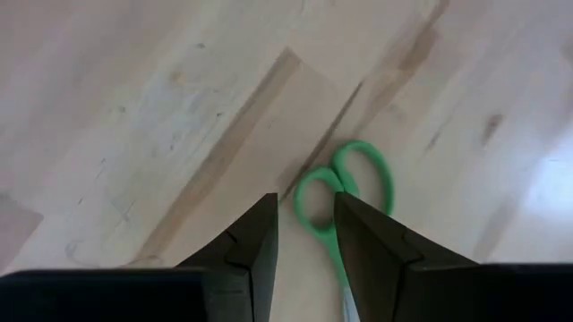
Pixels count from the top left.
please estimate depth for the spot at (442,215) 17.4 cm.
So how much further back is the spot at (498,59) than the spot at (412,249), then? 11.2 cm.
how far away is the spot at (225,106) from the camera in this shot 14.7 cm.
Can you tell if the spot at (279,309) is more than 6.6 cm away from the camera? Yes.
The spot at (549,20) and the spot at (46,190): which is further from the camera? The spot at (549,20).
